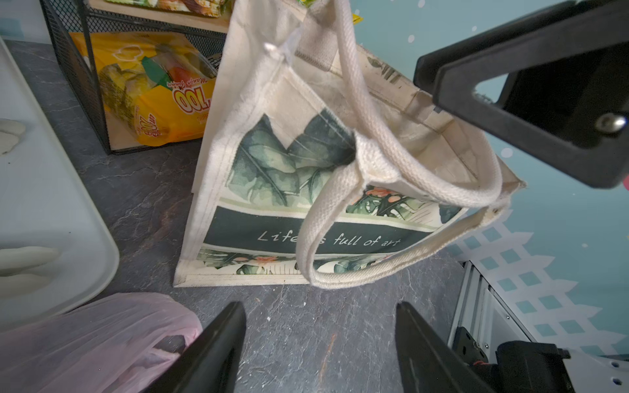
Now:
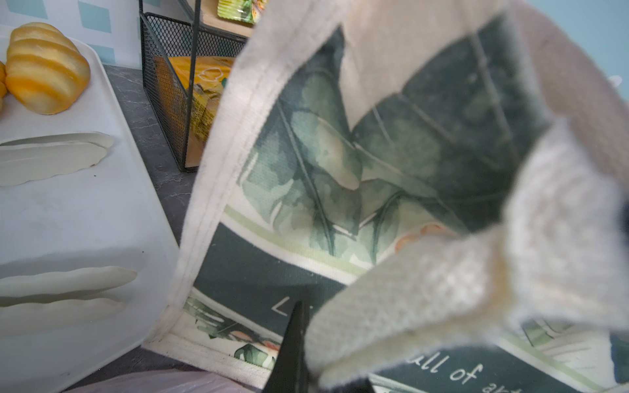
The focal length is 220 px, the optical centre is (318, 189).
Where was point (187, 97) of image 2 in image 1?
[94, 81]
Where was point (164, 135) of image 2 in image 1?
[88, 117]
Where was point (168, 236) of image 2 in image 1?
[96, 218]
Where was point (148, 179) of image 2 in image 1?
[70, 164]
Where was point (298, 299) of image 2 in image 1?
moved
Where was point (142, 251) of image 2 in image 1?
[69, 232]
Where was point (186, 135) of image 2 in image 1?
[103, 119]
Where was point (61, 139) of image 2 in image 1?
out of view
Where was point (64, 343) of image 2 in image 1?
out of view
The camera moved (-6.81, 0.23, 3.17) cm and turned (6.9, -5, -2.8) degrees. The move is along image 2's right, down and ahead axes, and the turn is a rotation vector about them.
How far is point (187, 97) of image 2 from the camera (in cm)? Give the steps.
Same point in image 1: (94, 81)
Lens distortion: small, but non-square pixels can throw off triangulation
Estimated depth ≈ 20.7 cm
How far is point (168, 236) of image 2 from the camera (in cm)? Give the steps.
Same point in image 1: (96, 218)
Lens distortion: small
Without the rotation = (96, 218) rotated by (-6.9, 5, 2.8) degrees = (126, 232)
Disparity in x = 126 - 168 = -42 px
Pixels from centre = 126 - 318 = -192 px
Depth = (focal length × move right - pixels from centre × move ahead) / disparity = (220 × (-6.81) - (-192) × 3.17) / (-42) = (-1498.2 - (-608.64)) / (-42) = -889.56 / (-42) = 21.2 cm
